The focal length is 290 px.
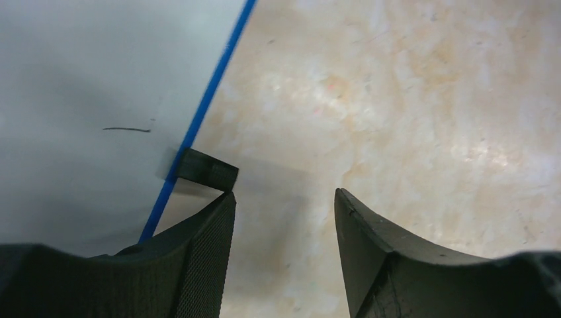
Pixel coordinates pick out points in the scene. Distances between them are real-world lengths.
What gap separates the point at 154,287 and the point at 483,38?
250 mm

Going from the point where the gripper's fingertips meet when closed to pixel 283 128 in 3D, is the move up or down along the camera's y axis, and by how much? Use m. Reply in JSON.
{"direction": "up", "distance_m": 0.037}

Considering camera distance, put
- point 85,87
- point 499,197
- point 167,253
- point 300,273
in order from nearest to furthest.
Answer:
1. point 167,253
2. point 85,87
3. point 300,273
4. point 499,197

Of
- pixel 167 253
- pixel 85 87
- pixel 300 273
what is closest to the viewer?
pixel 167 253

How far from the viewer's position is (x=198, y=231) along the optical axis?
3.49 inches

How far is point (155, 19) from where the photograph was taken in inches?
5.86

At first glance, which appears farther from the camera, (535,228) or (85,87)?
(535,228)

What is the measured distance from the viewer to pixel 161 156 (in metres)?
0.151

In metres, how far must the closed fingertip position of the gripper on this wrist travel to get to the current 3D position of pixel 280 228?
0.030

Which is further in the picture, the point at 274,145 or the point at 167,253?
the point at 274,145

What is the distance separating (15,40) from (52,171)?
6.4cm

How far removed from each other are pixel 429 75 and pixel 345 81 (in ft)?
0.207

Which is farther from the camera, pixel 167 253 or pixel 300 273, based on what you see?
pixel 300 273

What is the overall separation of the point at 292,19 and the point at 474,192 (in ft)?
0.571

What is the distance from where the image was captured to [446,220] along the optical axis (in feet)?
0.655

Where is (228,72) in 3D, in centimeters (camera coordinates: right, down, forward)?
(-3.2, -4.8, 15.9)

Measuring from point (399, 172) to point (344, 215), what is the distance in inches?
3.37

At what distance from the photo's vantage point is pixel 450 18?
19.6cm

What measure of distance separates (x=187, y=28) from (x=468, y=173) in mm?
207

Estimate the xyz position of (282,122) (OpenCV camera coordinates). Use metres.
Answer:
(-0.001, -0.021, 0.168)

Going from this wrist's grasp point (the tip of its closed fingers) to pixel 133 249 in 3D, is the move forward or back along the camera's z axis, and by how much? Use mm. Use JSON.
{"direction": "back", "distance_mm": 72}

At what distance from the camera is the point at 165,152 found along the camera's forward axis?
0.499 ft

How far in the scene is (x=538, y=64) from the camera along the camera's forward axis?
218 mm

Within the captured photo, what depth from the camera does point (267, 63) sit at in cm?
16.5

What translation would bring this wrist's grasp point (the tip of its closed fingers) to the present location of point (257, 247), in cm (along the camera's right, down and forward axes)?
(-1.6, 3.2, 1.7)

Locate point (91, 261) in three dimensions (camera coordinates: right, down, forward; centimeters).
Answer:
(-2.9, 1.5, 4.2)

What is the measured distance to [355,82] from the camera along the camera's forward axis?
7.05 inches
